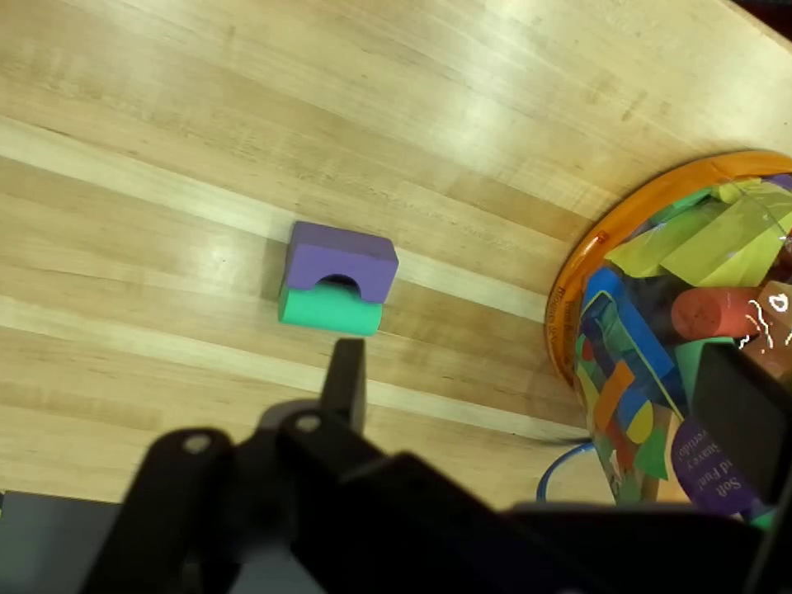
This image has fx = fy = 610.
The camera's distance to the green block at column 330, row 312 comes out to 45 cm.
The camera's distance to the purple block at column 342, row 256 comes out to 43 cm.
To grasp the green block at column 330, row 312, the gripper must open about 4 cm.
